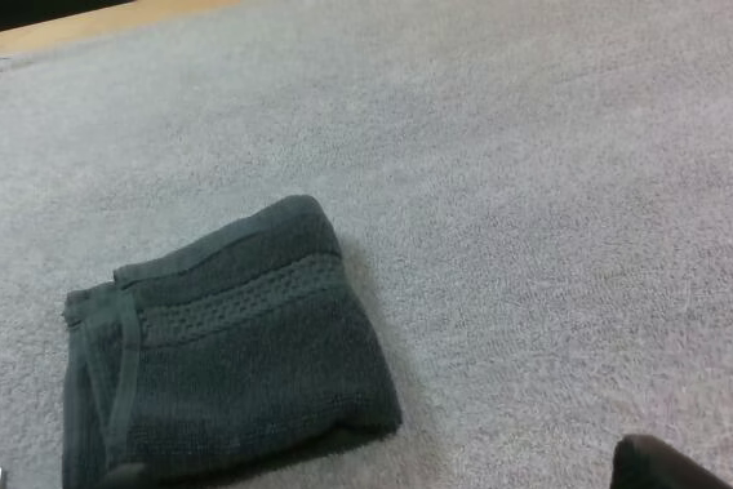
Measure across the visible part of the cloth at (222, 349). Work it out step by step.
Actual size ≈ 14.3 cm
Endpoints: (64, 396), (363, 309)
Size in pixels = √((363 - 64)² + (396 - 309)²) = 311 px
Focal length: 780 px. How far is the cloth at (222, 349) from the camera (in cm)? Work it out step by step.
Distance from the camera = focal length × actual size / size in pixels = 780 × 14.3 / 311 = 35.9 cm
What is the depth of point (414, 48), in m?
0.536
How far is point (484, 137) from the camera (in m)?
0.467
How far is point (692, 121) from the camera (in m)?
0.443
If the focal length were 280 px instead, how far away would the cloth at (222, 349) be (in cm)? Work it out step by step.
Distance from the camera = focal length × actual size / size in pixels = 280 × 14.3 / 311 = 12.9 cm
